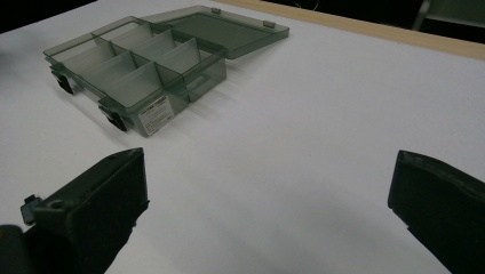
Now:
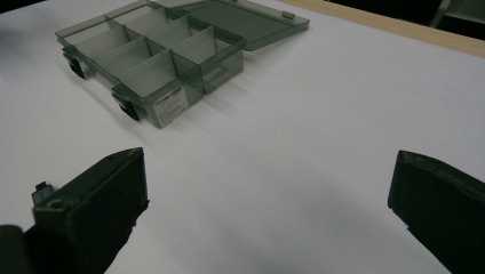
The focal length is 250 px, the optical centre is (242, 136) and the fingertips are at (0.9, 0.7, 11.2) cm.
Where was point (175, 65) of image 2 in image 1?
[160, 76]
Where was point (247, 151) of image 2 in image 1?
[233, 154]
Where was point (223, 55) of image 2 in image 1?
[205, 64]
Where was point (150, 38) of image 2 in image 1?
[135, 52]
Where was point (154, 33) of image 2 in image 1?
[139, 47]
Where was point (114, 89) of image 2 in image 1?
[101, 102]
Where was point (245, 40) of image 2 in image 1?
[226, 49]
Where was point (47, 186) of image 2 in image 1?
[36, 199]
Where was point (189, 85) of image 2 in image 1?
[173, 93]
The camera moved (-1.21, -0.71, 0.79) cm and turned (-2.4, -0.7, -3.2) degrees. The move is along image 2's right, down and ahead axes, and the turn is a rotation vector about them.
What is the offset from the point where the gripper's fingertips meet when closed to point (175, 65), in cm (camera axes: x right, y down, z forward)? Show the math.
In image 1: (160, 76)
Lens distortion: small
Without the rotation = (160, 76) rotated by (2.4, 0.7, 3.2) degrees = (166, 61)
Disparity in x = 166 − 175 = -9 px, too small to triangulate
Depth ≈ 27.3 cm
Right of the camera = (x − centre x) × depth / focal length = (175 − 242) × 27.3 / 250 = -7.3 cm
Down from the camera = (y − centre y) × depth / focal length = (65 − 136) × 27.3 / 250 = -7.8 cm
Offset = (right, down, depth) − fingertips = (-7.3, -7.8, 27.3) − (0.9, 0.7, 11.2) = (-8.2, -8.5, 16.1) cm
Would the fingertips close on that exact spot? no
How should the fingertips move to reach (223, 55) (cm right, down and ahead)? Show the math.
In image 1: (205, 64)
Lens distortion: small
Without the rotation = (205, 64) rotated by (2.4, 0.7, 3.2) degrees = (212, 51)
Disparity in x = 212 − 223 = -11 px
Pixels from centre = 212 − 242 = -30 px
Depth = (focal length × move right − pixels from centre × move ahead) / disparity = (250 × (-1.21) − (-30) × 0.79) / (-11) = (-302.5 − (-23.7)) / (-11) = -278.8 / (-11) = 25.3 cm
Right of the camera = (x − centre x) × depth / focal length = (223 − 242) × 25.3 / 250 = -1.9 cm
Down from the camera = (y − centre y) × depth / focal length = (55 − 136) × 25.3 / 250 = -8.2 cm
Offset = (right, down, depth) − fingertips = (-1.9, -8.2, 25.3) − (0.9, 0.7, 11.2) = (-2.8, -8.9, 14.1) cm
Would the fingertips close on that exact spot? no
